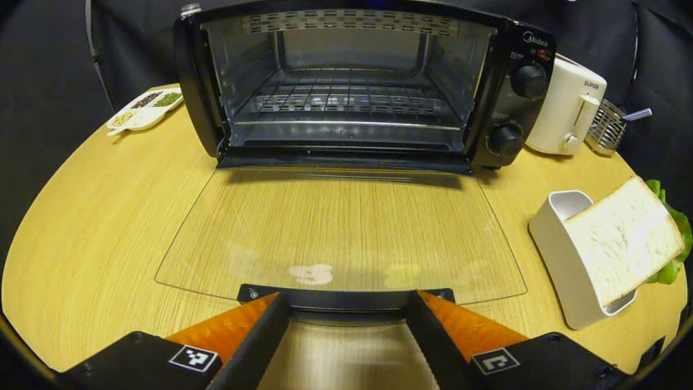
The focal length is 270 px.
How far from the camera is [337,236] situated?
0.21 metres

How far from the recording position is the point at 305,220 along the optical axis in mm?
221

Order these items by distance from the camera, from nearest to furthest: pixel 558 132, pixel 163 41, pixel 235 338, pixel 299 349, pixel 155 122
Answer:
pixel 235 338 < pixel 299 349 < pixel 558 132 < pixel 155 122 < pixel 163 41

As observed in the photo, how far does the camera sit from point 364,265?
190mm

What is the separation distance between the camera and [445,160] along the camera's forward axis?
0.785 ft

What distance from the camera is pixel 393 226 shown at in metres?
0.21

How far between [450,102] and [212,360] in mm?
309

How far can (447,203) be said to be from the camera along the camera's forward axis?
23.2cm

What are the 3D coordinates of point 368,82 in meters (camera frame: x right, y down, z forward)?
(0.030, -0.180, 0.342)

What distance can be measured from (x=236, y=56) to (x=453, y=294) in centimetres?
30.6

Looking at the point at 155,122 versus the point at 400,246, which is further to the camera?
the point at 155,122

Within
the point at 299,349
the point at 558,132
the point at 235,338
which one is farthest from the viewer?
the point at 558,132

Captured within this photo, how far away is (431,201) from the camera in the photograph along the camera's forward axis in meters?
0.23

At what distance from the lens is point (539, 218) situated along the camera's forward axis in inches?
7.29

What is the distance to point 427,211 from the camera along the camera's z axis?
22.6 cm

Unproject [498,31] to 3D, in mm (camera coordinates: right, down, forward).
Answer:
(116, -142, 140)

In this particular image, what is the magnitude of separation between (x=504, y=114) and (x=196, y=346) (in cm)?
27.4

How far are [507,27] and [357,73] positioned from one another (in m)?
0.26

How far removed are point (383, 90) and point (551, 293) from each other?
32.8 cm

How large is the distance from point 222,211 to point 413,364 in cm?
21.1

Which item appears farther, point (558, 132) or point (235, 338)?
point (558, 132)

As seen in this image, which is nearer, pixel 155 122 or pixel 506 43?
pixel 506 43

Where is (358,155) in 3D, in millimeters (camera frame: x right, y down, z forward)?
(11, -42, 245)
